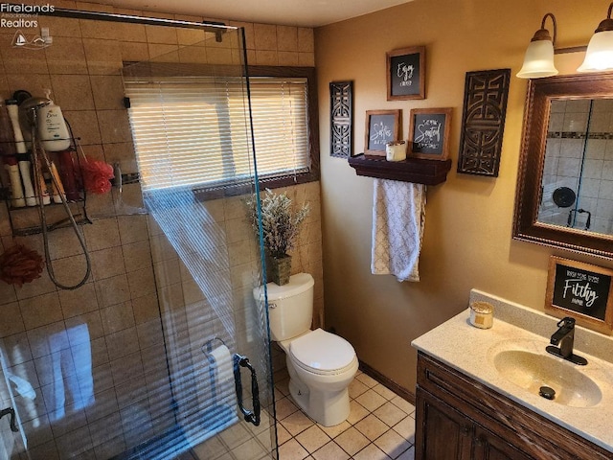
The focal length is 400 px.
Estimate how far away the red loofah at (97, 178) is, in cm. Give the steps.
Edge pixels: (97, 159), (97, 194)
Physical span: about 17.0 cm
Span in pixels = 194 - 159 = 35 px
Depth = focal length * physical span / span in pixels = 400 * 17.0 / 35 = 194.3 cm
